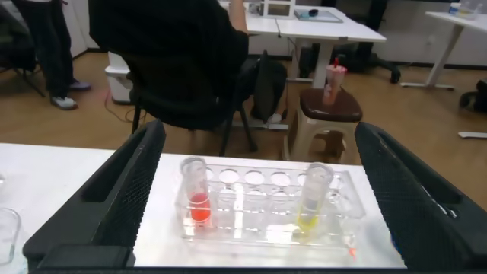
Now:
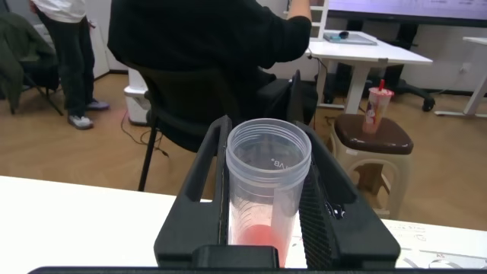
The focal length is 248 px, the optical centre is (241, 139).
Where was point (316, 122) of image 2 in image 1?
[289, 95]
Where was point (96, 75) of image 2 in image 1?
[74, 55]
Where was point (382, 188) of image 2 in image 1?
[343, 152]
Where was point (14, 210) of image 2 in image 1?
[44, 166]
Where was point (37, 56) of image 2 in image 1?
[11, 37]
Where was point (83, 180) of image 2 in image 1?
hidden
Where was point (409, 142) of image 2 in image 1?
[360, 111]
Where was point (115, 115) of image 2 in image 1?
[98, 95]
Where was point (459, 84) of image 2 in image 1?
[426, 57]
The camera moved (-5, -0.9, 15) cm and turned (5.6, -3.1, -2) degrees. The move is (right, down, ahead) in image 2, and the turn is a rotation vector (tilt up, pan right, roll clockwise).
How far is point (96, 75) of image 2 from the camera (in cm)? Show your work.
Match in image 1: (74, 55)
Lens distortion: small
With the camera's turn undone = (74, 55) rotated by (-5.6, 3.1, 2) degrees = (100, 78)
Shift in x = 100 - 96 = 4 px, too small to triangulate
Depth ≈ 297.2 cm
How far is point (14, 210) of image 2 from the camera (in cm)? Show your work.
Match in image 1: (44, 166)
Lens distortion: small
With the camera's turn undone = (44, 166) rotated by (-5.6, 3.1, 2) degrees = (61, 183)
Shift in x = 61 - 14 = 47 px
Pixels from centre = 61 - 241 = -180 px
Depth = (focal length · move right - pixels from centre · move ahead) / shift = (248 · (-5) - (-180) · 15) / 47 = (-1240 - (-2700)) / 47 = 1460 / 47 = 31.1 cm
